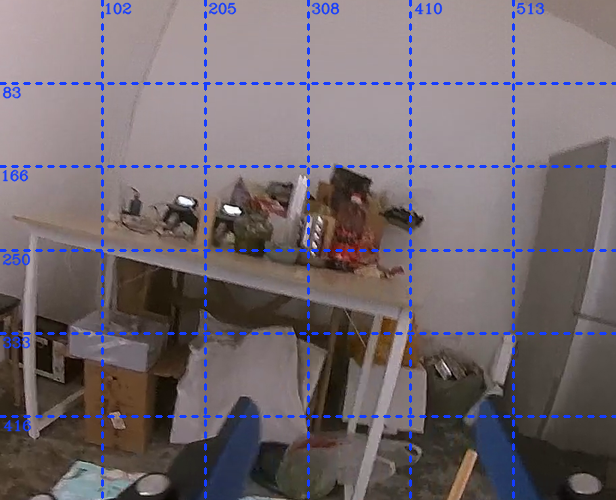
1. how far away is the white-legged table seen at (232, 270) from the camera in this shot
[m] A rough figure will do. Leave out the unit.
1.0
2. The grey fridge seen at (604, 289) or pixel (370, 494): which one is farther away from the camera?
grey fridge seen at (604, 289)
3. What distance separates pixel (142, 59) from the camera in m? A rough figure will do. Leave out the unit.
2.3
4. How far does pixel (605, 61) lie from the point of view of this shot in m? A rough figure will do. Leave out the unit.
2.2
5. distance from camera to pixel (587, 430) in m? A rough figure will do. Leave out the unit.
1.6
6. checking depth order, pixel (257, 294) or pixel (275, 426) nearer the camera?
pixel (275, 426)
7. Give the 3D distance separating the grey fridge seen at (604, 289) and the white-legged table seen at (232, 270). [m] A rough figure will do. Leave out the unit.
1.6
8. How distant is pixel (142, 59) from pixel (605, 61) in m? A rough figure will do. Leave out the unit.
3.1
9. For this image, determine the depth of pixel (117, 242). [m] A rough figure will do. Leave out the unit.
1.0
